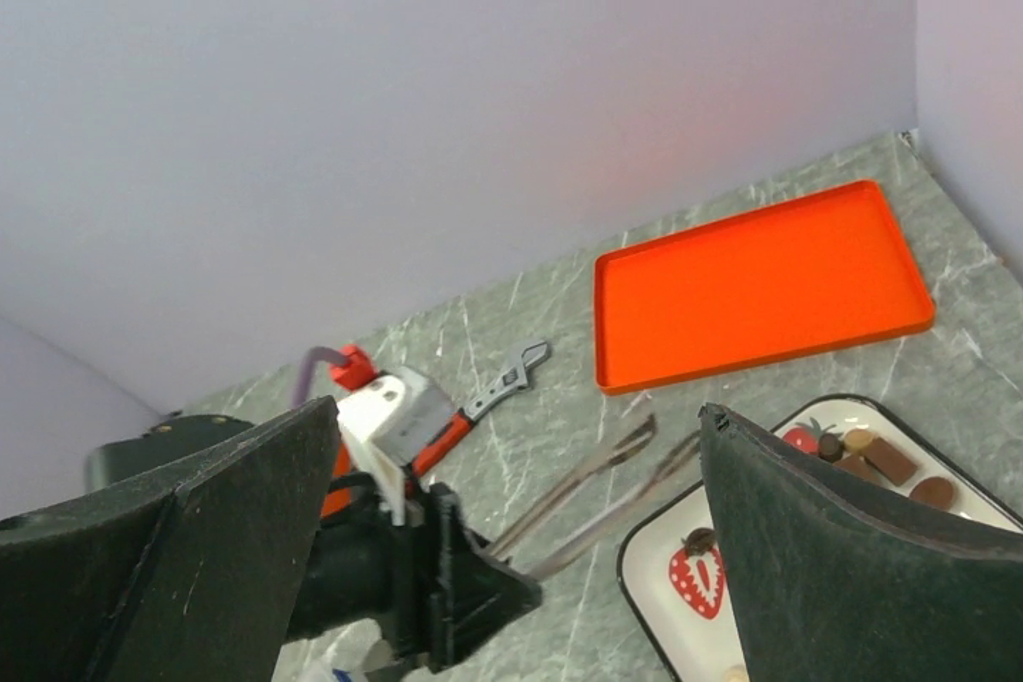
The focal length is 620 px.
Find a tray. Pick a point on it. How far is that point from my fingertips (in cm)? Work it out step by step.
Where the fingertips would meet: pixel (513, 416), depth ≈ 14.9 cm
Tray: pixel (807, 252), depth ≈ 65.2 cm
Forward = object depth − fingertip depth = 65.2 − 14.9 = 50.3 cm
Right of the fingertips ≈ 29.3 cm
Down from the fingertips ≈ -11.0 cm
Distance = √(forward² + right² + down²) = √(50.3² + 29.3² + (-11.0)²) = 59.2 cm
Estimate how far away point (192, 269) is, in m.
0.82
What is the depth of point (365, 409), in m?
0.30
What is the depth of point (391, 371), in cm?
33.1
